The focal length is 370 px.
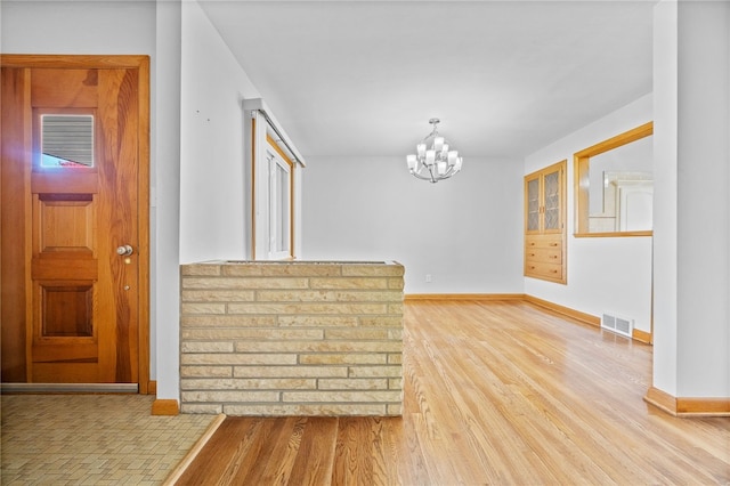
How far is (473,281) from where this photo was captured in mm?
6504

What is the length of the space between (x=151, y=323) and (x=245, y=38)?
6.87ft

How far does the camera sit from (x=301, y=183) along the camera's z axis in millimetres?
6344

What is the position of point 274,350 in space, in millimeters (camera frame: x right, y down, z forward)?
(-523, 622, 2117)

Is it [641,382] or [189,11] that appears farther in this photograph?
[641,382]

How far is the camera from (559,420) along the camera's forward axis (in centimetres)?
205

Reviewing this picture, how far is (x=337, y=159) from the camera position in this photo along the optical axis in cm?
650

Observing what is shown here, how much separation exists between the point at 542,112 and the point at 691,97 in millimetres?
2109

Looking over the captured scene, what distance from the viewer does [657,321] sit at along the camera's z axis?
230cm

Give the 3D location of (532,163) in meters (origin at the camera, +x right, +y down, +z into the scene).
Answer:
(2.84, -1.35, 6.23)

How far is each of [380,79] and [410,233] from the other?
353 cm

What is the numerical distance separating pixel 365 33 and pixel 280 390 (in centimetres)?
242

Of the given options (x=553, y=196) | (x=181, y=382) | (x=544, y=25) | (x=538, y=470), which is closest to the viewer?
(x=538, y=470)

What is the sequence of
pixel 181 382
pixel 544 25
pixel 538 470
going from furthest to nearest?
pixel 544 25, pixel 181 382, pixel 538 470

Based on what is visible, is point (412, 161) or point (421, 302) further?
point (421, 302)

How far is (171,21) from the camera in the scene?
2092 mm

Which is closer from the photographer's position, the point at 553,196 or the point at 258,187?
the point at 258,187

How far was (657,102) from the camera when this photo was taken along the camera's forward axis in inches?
91.7

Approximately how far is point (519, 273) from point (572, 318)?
1.69 meters

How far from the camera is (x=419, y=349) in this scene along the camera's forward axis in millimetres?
3396

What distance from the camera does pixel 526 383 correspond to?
101 inches

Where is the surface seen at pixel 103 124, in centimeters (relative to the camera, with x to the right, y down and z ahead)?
(-173, -78, 242)

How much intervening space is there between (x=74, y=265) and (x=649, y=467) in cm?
338
